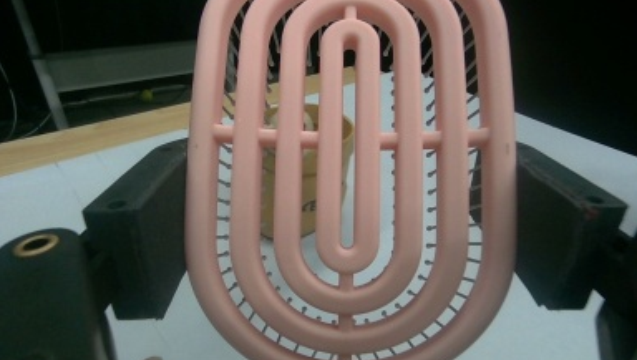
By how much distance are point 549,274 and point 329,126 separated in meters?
0.049

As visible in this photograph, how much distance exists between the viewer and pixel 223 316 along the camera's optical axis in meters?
0.077

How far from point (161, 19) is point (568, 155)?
1666 millimetres

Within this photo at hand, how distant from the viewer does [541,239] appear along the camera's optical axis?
0.066 meters

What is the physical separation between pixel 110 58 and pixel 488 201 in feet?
5.849

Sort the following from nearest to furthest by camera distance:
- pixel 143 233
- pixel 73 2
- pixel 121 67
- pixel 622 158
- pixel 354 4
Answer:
1. pixel 143 233
2. pixel 354 4
3. pixel 622 158
4. pixel 73 2
5. pixel 121 67

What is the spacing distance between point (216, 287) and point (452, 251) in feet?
0.163

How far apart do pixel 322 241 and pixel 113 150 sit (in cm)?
33.5

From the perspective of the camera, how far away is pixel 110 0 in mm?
1438

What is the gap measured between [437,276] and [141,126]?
419 mm

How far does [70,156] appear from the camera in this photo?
354 mm

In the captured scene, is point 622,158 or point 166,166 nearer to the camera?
point 166,166

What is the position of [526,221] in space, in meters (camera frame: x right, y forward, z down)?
(0.041, 0.070, 0.008)

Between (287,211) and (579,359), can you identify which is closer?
(287,211)

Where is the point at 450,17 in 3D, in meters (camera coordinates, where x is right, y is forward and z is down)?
(0.030, 0.080, -0.036)

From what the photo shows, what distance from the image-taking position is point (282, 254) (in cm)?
7.6

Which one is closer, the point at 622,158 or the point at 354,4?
the point at 354,4

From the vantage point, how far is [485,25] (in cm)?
7.7

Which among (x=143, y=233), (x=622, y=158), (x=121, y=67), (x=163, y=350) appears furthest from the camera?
(x=121, y=67)

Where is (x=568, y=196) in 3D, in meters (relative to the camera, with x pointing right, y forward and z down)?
(0.042, 0.060, 0.003)

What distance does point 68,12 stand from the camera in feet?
4.467

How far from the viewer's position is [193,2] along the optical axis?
1626 mm

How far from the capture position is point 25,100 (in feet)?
4.446
